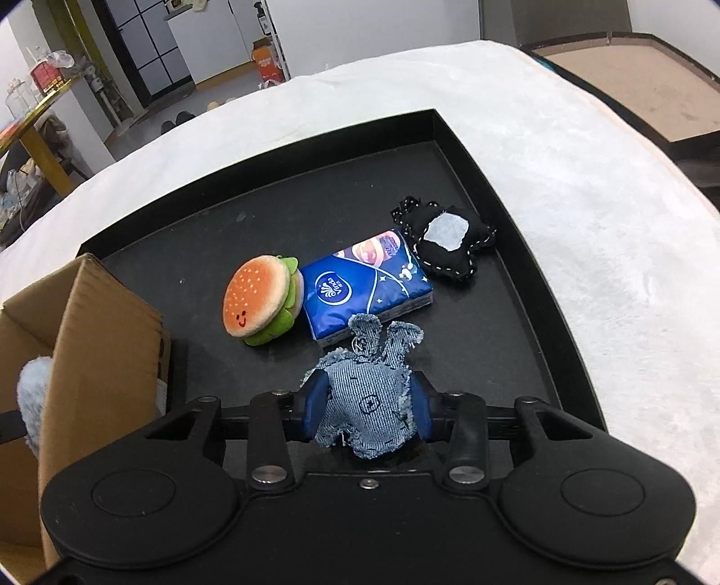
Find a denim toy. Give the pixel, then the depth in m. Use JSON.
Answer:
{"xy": [367, 396], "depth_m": 0.128}

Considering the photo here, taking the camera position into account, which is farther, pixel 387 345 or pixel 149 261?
pixel 149 261

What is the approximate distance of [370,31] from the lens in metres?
1.084

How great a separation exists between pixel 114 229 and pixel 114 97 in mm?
3050

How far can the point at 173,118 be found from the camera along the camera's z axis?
5.915 feet

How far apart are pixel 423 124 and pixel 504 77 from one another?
0.215m

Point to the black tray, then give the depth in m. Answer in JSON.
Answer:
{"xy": [517, 288], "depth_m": 0.190}

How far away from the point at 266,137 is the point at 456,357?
1.145 feet

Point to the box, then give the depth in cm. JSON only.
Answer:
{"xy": [91, 342], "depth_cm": 12.7}

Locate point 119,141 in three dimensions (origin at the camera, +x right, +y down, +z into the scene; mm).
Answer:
(-2027, -1269, 1951)

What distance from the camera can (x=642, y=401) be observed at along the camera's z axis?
0.137 m

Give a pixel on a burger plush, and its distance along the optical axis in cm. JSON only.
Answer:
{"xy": [261, 299], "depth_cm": 17.3}

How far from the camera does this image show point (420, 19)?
1.064 metres

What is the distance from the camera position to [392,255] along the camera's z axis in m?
0.192

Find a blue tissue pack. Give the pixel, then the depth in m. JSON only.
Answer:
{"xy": [364, 288], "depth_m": 0.183}

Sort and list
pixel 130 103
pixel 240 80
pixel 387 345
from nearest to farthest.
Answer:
1. pixel 387 345
2. pixel 240 80
3. pixel 130 103

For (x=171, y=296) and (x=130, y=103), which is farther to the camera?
(x=130, y=103)

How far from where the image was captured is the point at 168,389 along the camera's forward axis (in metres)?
0.195

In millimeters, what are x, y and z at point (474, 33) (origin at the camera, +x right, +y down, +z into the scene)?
(485, -1214, 1134)

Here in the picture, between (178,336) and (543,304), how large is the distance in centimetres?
24.1

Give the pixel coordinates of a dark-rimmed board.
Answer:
[639,80]

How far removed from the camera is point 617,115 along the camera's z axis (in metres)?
0.274

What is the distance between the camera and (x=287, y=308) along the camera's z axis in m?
0.177
